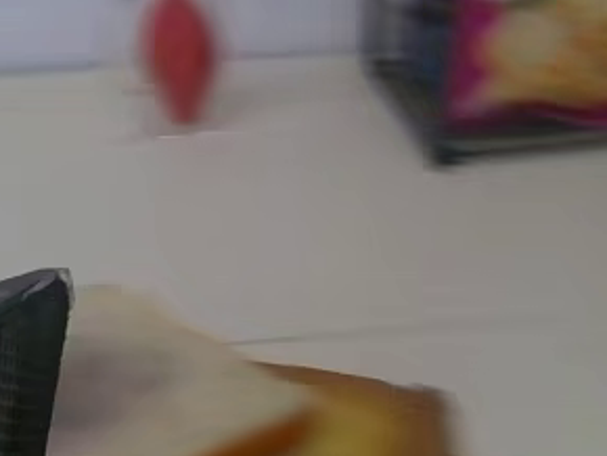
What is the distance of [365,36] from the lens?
2.067ft

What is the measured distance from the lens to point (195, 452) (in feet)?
0.607

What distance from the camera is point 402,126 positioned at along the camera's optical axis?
1.692 ft

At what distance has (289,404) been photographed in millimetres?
203

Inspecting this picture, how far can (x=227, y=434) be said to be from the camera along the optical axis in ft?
0.628

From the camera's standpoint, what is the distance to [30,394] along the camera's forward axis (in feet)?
0.286

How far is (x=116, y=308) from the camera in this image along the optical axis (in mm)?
251

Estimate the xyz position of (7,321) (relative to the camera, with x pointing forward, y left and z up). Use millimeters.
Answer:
(80, 29, -9)

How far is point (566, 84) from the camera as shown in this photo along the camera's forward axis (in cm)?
46.7

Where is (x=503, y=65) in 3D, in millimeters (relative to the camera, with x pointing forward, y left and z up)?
(462, -110, 90)

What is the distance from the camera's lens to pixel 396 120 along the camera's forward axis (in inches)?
20.71
